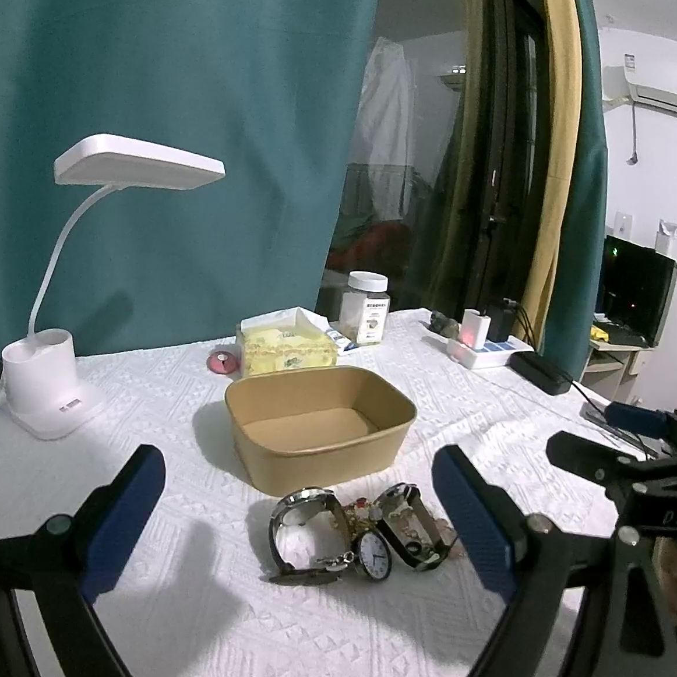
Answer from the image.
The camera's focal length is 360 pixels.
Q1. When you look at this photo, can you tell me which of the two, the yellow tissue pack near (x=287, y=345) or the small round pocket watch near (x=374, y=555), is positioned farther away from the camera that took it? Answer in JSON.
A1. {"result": "yellow tissue pack"}

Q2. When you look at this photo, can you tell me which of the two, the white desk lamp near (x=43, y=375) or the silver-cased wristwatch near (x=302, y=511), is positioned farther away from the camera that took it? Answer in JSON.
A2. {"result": "white desk lamp"}

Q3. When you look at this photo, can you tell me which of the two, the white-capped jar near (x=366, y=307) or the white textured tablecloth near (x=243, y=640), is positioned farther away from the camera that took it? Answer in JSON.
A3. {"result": "white-capped jar"}

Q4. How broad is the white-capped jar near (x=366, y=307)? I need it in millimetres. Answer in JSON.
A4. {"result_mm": 80}

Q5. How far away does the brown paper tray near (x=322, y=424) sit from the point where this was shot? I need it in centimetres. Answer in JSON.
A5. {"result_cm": 37.0}

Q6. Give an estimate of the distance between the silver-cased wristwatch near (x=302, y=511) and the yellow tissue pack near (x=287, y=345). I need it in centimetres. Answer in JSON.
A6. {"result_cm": 23.0}

